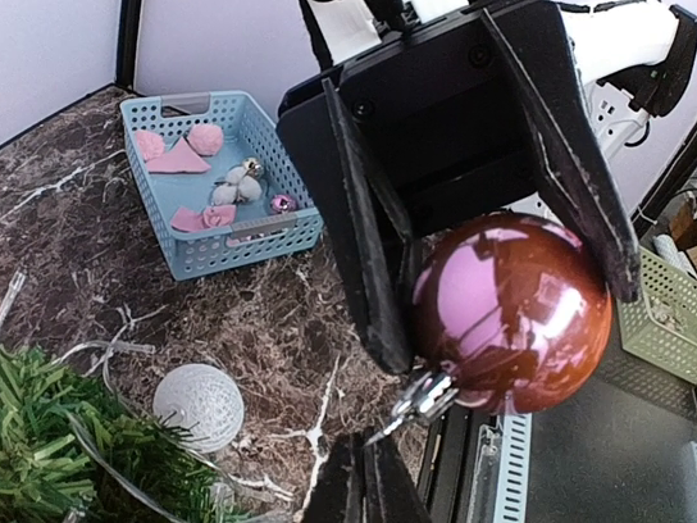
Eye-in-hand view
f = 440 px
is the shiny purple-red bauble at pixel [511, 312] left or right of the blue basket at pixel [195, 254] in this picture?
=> right
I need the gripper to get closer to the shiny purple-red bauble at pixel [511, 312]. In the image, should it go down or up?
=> up
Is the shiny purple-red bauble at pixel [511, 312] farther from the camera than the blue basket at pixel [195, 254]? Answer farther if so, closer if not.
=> closer
